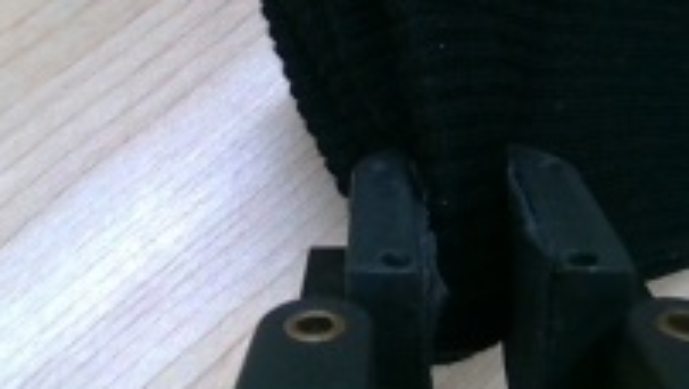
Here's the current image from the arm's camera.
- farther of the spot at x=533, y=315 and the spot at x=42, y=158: the spot at x=42, y=158
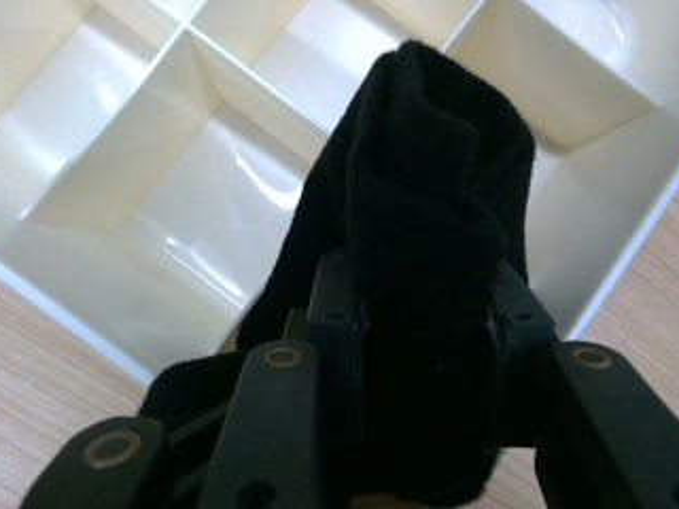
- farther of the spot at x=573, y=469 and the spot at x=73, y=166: the spot at x=73, y=166
